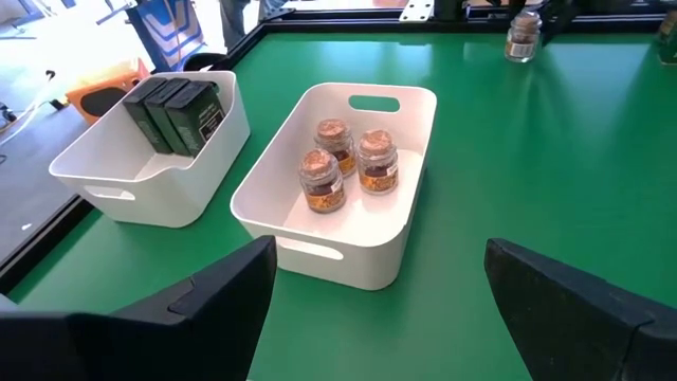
Prompt: What is the remaining forward travel for the fingers to reach the lid at <377, 139>? I need it in centimeters.
Response: 23.2

Prompt: From the TCP, which is closer: the jar at <321, 176> or the white tray at <340, 247>?
Response: white tray

Prompt: To center the gripper on the lid at <377, 139>, go left or right?
Response: right

